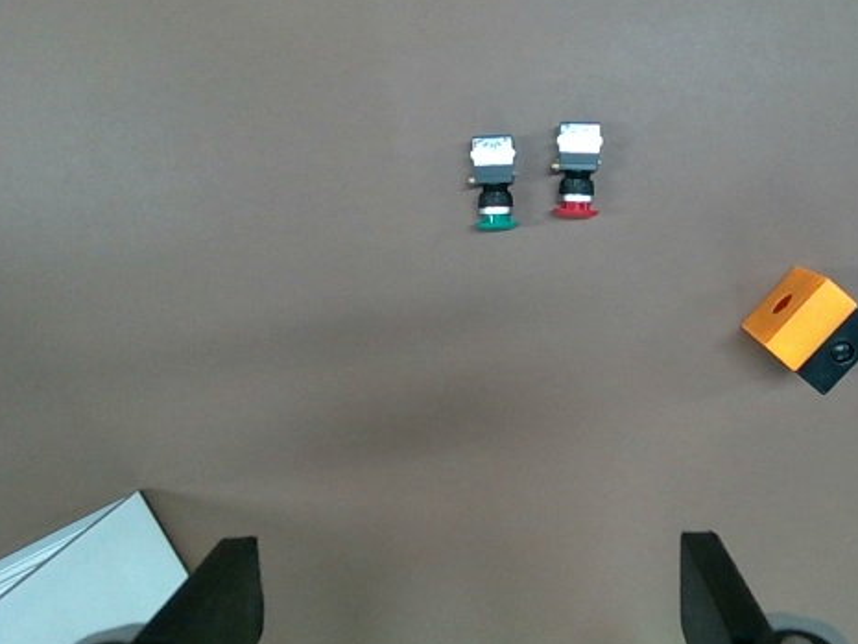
> Would you mind estimating how wide the orange block at column 807, row 307 is? Reply in plain English.
Probably around 2.8 in.
> How far does the orange block at column 807, row 307 lie from the point of view of this shot? Reply in plain English.
It's about 22.0 in away.
